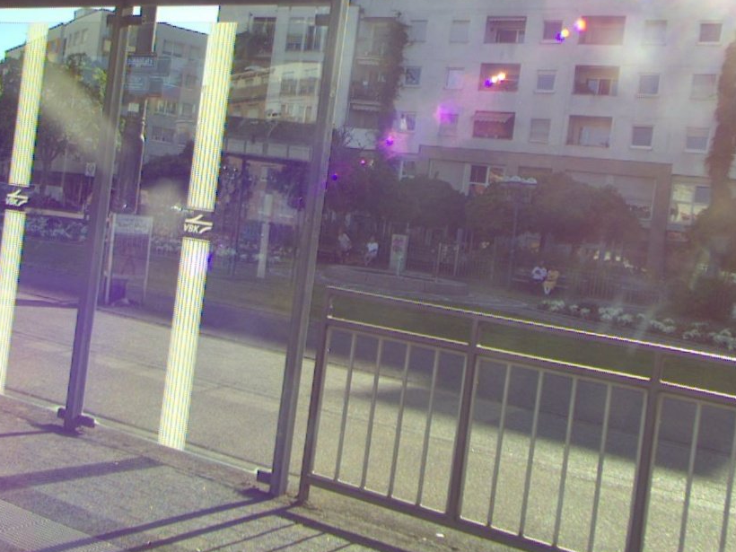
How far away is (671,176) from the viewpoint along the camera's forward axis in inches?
1974

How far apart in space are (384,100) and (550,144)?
35.3ft

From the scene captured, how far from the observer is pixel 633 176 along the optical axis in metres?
50.9

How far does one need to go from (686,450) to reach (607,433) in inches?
26.7

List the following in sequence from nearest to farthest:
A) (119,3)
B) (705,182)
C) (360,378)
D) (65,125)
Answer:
(119,3) < (360,378) < (705,182) < (65,125)

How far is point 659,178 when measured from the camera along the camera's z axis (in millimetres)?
50361

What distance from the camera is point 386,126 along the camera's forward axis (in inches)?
2204

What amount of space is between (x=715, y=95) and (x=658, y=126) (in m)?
3.13

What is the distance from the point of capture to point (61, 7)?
185 inches

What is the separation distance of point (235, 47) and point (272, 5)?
264mm

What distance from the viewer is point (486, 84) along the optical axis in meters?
54.4

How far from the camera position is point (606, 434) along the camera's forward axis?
27.6ft

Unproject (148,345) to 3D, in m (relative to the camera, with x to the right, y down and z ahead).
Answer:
(-2.27, 0.69, 9.00)

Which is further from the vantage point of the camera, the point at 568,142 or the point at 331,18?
the point at 568,142

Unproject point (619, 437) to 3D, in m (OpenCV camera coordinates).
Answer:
(2.24, 1.40, 8.45)

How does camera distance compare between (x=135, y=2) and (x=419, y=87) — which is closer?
(x=135, y=2)

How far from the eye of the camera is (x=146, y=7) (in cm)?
450

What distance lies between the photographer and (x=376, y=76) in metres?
59.7

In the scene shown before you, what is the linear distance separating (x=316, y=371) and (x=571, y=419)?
2.57 meters

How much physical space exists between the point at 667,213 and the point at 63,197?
51157 mm

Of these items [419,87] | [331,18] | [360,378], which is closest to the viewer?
[331,18]

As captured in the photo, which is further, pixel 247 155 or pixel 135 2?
pixel 247 155

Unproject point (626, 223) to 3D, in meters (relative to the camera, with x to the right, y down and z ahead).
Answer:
(12.34, -2.51, 44.48)
